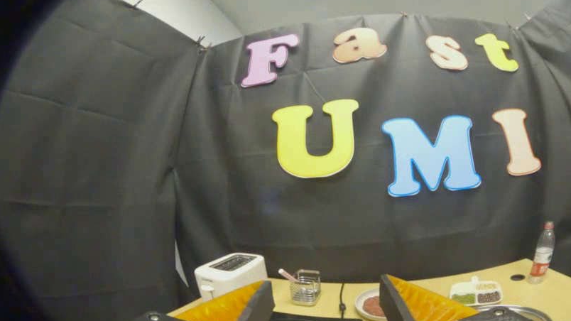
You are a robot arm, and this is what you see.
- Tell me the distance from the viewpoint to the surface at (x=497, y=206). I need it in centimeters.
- Close to 57.4 cm.
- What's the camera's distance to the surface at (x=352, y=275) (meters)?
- The surface at (x=352, y=275) sits about 0.746 m away.
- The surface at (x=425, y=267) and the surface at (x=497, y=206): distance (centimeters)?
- Estimated: 40.6 cm.
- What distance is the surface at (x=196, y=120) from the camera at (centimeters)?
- Approximately 109.1 cm.
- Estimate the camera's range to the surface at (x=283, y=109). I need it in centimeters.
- It's about 96.4 cm away.
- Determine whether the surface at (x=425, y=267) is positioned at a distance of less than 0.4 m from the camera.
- no
